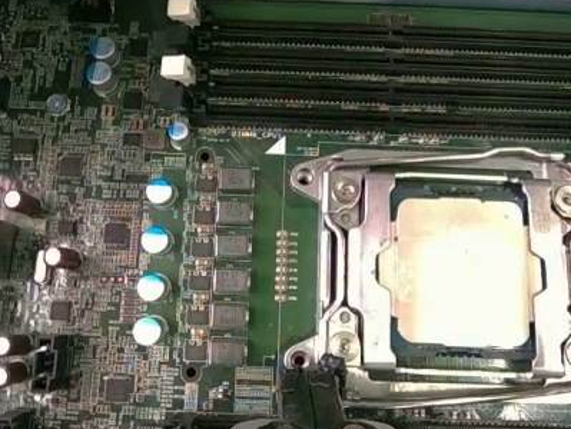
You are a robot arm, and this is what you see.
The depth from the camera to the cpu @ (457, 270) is 17cm.
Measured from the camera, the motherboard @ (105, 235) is 18cm away.
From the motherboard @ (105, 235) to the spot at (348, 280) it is 8cm.
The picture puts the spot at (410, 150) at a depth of 18cm.
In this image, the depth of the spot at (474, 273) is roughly 17cm.
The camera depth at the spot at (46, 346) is 16cm.
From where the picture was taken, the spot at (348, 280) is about 17cm away.
